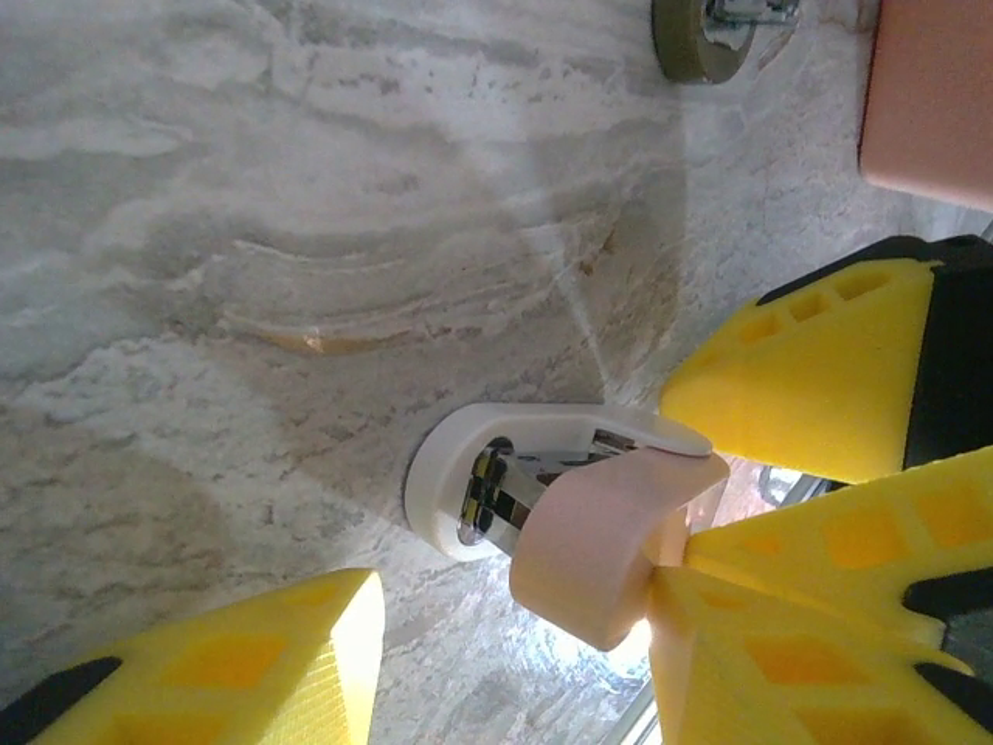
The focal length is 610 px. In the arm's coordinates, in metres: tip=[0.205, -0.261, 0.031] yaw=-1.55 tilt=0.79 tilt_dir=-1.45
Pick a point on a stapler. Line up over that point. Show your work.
Stapler: pixel (607, 551)
Spot straight below the gripper: (512, 602)
Offset right in the picture ≈ 0.007 m
Offset up in the picture ≈ 0.012 m
Picture right, in the arm's axes = (cos(yaw), sin(yaw)) = (cos(-1.55), sin(-1.55)) = (0.021, -1.000)
Picture up, in the arm's axes = (-sin(yaw), cos(yaw)) = (1.000, 0.021)
Move = offset right * picture right + offset up * picture up = 0.007 * (0.021, -1.000) + 0.012 * (1.000, 0.021) = (0.012, -0.007) m
Target = tip + move = (0.205, -0.261) + (0.012, -0.007) = (0.217, -0.268) m
Distance to move = sqrt(0.012^2 + (-0.007)^2) = 0.014 m
Lined up to begin with (within 0.02 m)? 0.014 < 0.02, so yes
